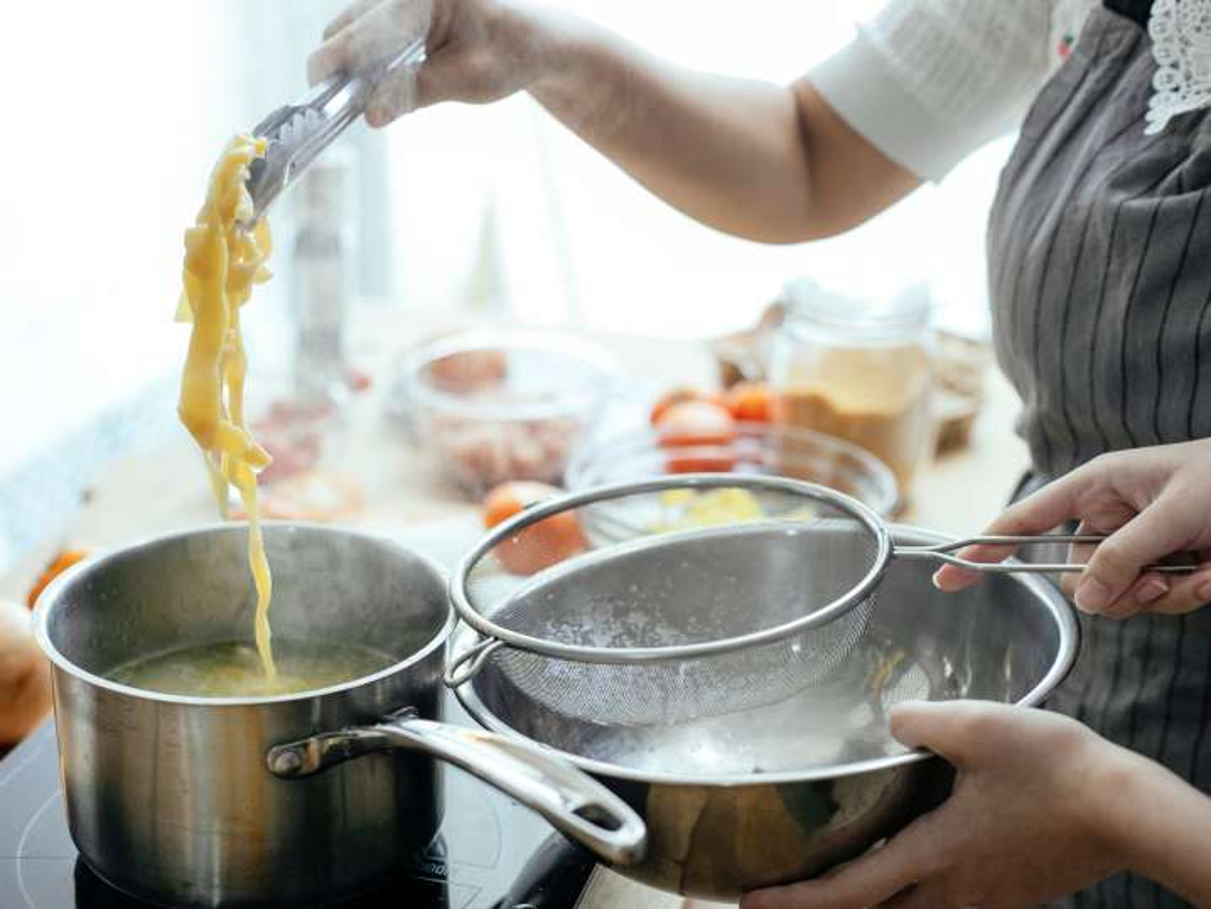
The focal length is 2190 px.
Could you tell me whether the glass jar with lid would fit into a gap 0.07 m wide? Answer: No
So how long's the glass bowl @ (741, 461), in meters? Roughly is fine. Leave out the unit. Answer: 0.2
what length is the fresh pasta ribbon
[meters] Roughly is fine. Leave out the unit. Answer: 0.2
